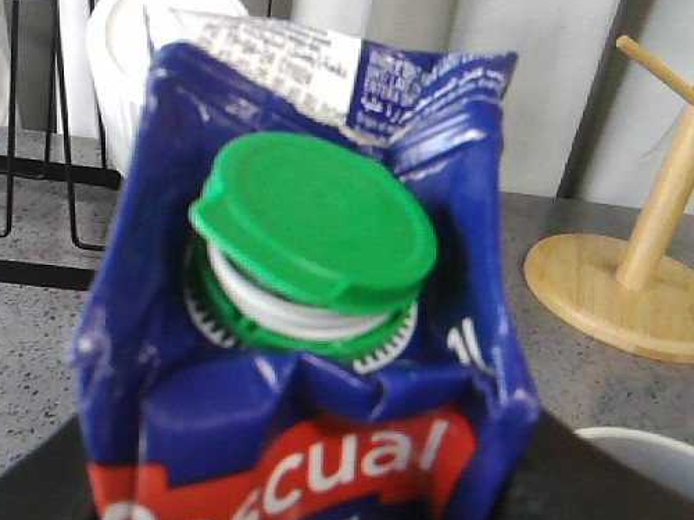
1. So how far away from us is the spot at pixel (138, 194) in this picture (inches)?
2.8 in
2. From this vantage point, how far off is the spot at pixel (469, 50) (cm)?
53.1 cm
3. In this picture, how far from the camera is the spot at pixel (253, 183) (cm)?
7.5 cm
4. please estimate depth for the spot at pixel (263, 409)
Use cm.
6.6 cm
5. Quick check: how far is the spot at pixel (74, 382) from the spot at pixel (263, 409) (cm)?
27.6 cm
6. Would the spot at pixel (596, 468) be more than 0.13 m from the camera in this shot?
no
